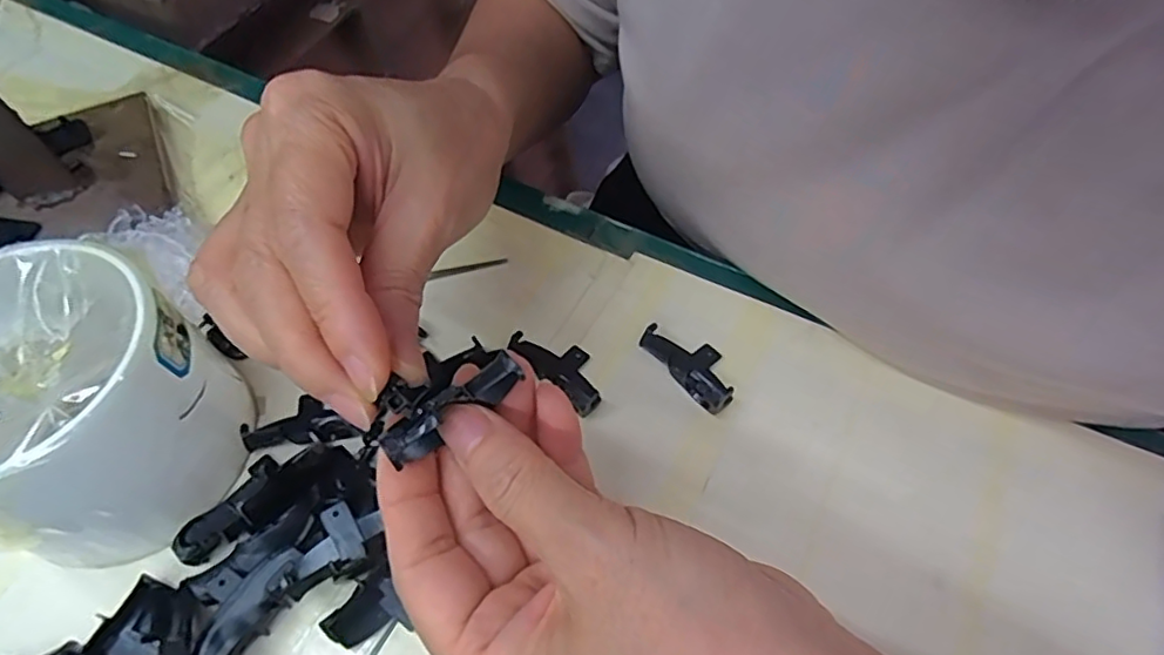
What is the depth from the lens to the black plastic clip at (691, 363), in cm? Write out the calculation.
Opposite edges: (651, 323), (731, 401)
Real span across the view ≈ 4.3 cm
Span in the image = sqrt((731 - 651)^2 + (401 - 323)^2) = 112 px
Focal length ≈ 670 px
Distance from the camera = focal length * real span / span in the image = 670 * 4.3 / 112 = 25.7 cm
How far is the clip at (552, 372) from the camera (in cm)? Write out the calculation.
Opposite edges: (516, 331), (598, 405)
Real span across the view ≈ 4.3 cm
Span in the image = sqrt((598 - 516)^2 + (405 - 331)^2) = 110 px
Distance from the camera = focal length * real span / span in the image = 670 * 4.3 / 110 = 26.2 cm
